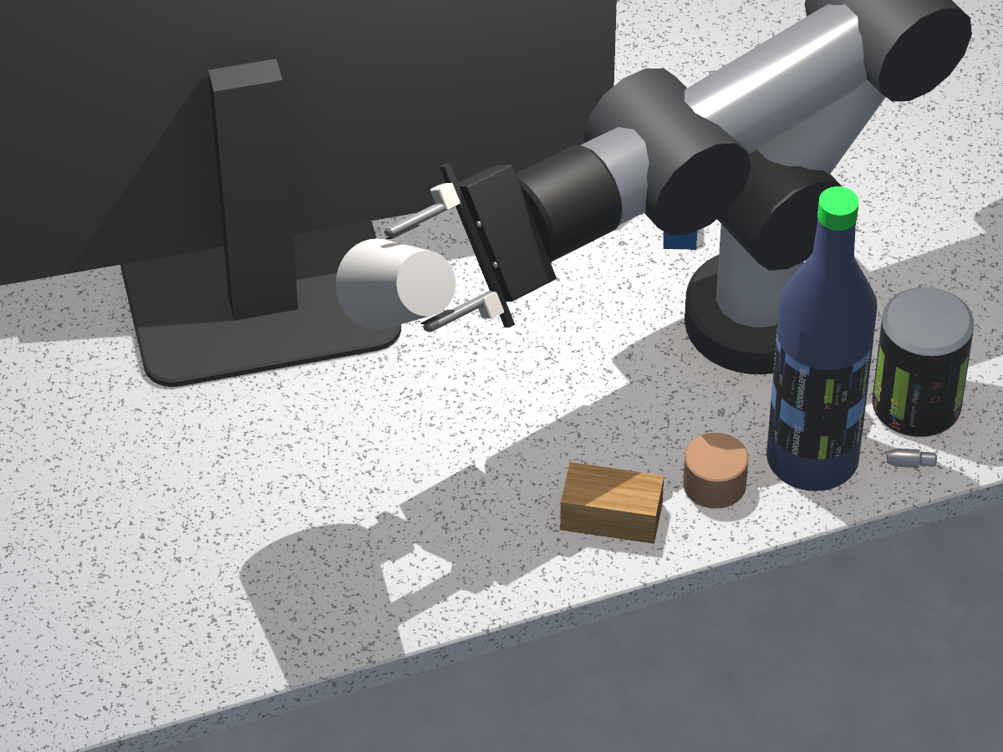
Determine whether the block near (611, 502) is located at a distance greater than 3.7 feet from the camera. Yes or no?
yes
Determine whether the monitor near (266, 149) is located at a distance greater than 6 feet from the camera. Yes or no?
yes
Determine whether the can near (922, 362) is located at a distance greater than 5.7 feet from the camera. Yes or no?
yes
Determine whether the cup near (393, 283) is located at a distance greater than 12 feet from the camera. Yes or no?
no
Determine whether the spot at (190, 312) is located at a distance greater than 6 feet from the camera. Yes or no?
yes
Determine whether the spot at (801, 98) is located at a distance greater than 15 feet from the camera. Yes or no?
no
